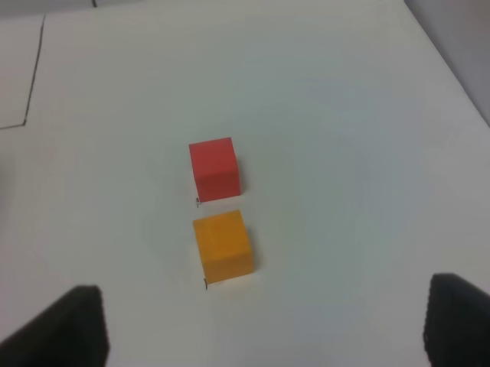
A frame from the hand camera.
**Question:** need width of the orange cube
I need it in cm.
**Answer:** approx. 4.0 centimetres

**Question:** Hey, how wide's the red block (cm)?
**Answer:** approx. 4.0 centimetres

**Question:** The red block — depth (cm)?
**Answer:** approx. 42.4 centimetres

**Question:** Work out how far the orange cube is from the camera's viewpoint. I need it in cm.
**Answer:** approx. 37.2 centimetres

**Question:** So how far is the red block near x=213, y=158 from the orange cube near x=223, y=244 (cm)?
**Answer:** approx. 8.9 centimetres

